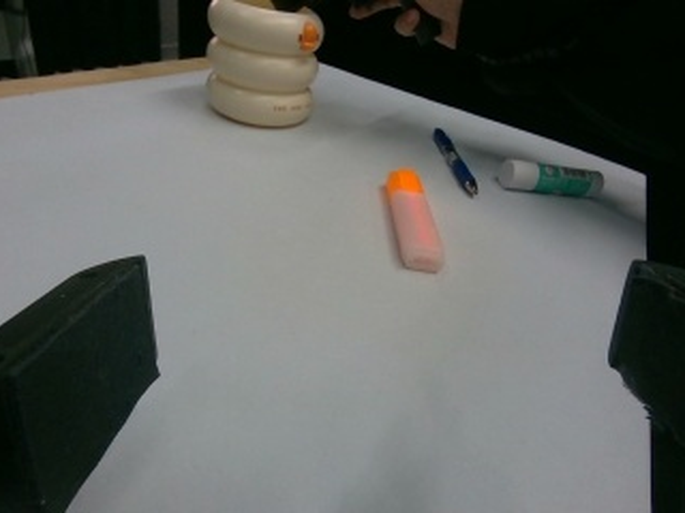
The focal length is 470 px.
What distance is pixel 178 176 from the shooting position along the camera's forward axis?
0.33m

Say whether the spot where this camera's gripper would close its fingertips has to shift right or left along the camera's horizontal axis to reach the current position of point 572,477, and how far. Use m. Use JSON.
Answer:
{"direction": "right", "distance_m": 0.084}

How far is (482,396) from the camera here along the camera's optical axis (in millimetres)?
213

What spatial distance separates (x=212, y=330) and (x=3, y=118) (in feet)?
0.92

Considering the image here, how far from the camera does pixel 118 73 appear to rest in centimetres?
54.3

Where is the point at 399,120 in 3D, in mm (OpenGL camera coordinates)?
(65, 156, -534)

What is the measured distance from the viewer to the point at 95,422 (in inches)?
2.79

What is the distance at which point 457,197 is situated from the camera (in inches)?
15.27

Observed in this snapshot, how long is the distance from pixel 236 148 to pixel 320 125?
11.6cm

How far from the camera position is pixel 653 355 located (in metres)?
0.08

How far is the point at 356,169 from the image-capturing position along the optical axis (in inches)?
15.58

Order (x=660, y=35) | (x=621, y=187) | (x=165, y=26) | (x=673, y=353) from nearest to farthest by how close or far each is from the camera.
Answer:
(x=673, y=353), (x=660, y=35), (x=621, y=187), (x=165, y=26)

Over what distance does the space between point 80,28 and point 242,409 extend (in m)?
2.55

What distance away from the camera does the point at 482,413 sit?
0.670 feet

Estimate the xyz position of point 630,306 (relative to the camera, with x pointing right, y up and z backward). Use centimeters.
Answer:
(5.0, -0.9, -8.1)

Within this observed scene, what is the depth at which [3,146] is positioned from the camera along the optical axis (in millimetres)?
315

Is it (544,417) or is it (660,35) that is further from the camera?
(660,35)

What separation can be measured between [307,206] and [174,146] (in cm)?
12.7

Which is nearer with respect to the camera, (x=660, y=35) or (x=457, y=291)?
(x=457, y=291)

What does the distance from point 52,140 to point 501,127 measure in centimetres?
49.4

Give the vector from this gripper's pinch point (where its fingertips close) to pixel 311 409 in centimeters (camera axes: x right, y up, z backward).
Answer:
(-2.1, -5.5, -7.6)

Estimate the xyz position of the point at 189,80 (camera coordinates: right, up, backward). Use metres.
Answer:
(-0.170, 0.196, -0.512)

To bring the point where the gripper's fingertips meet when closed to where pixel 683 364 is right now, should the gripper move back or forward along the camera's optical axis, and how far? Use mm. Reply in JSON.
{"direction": "back", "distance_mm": 43}

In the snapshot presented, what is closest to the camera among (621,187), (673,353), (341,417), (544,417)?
(673,353)

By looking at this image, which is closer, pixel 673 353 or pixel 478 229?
pixel 673 353

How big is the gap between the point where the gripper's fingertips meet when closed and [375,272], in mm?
164

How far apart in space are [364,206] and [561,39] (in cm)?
19.9
